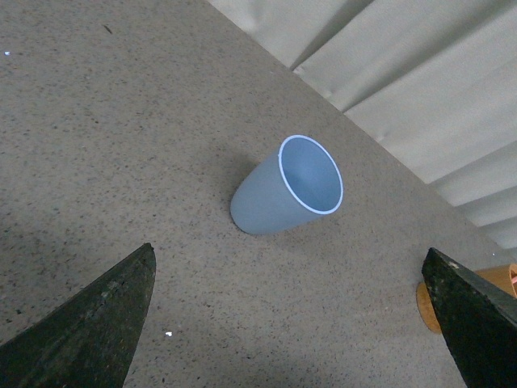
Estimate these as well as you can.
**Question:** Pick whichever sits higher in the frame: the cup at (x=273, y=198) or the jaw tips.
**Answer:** The cup at (x=273, y=198)

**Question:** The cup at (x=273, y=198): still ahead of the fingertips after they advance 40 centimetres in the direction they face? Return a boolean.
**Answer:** False

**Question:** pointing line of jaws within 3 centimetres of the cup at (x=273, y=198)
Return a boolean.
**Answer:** False

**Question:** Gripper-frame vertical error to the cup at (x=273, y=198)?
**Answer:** Down: 7.3 centimetres

